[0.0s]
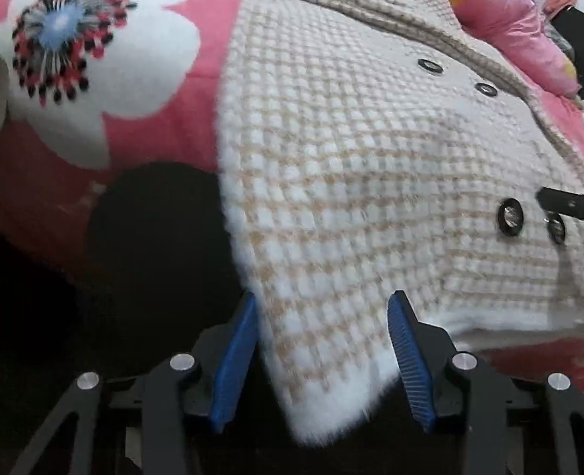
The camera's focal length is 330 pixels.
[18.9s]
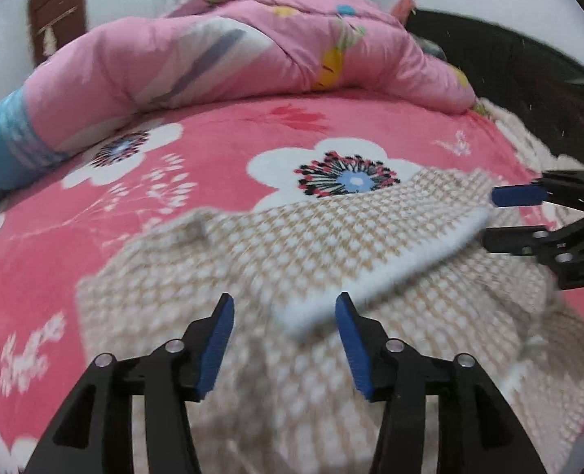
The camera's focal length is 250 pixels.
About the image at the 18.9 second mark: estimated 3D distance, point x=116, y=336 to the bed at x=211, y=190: 19.3 cm
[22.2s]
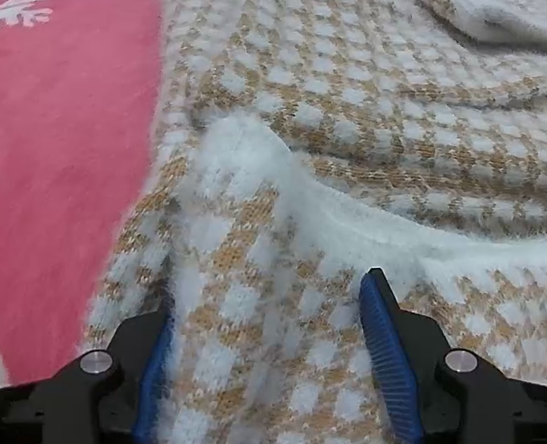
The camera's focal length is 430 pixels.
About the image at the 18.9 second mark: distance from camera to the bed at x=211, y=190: 27.0 cm
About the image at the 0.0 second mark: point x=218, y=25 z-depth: 21.3 cm
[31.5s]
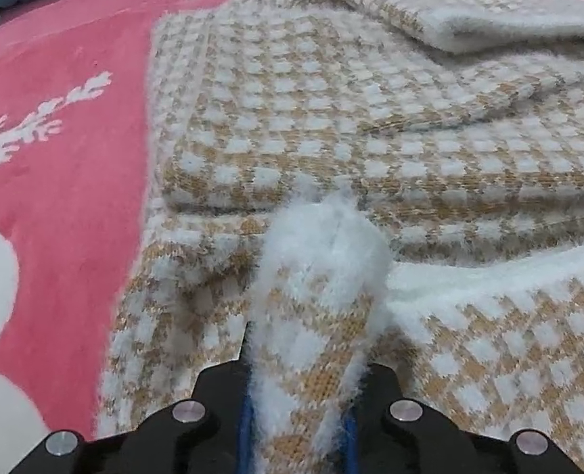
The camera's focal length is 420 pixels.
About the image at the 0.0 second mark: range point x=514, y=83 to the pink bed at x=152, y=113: 45.3 cm
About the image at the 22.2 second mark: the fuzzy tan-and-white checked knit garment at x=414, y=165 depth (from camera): 13.7 cm
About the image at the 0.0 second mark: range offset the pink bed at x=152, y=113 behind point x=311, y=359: 8.0 cm
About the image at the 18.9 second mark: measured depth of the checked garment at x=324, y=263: 15.6 cm
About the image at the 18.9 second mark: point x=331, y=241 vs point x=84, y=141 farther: point x=84, y=141
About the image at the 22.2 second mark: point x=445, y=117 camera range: 14.4 cm
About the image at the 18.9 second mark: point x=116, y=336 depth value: 11.3 cm
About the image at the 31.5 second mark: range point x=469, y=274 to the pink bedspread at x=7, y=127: 29.5 cm
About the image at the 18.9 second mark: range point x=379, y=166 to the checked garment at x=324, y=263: 21.6 cm
